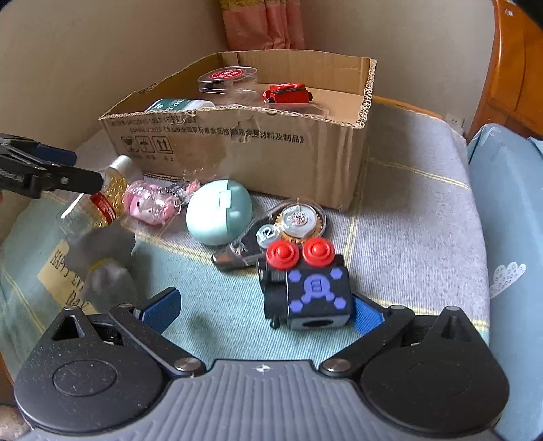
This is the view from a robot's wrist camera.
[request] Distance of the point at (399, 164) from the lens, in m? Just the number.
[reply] 0.229
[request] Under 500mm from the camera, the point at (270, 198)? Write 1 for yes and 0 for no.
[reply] 1
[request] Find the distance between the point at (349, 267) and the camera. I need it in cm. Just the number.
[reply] 16.7
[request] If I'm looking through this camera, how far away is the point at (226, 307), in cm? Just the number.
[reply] 15.8
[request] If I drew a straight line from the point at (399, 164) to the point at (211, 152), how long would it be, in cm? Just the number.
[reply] 18.8
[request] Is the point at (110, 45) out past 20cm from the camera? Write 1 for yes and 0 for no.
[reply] 1
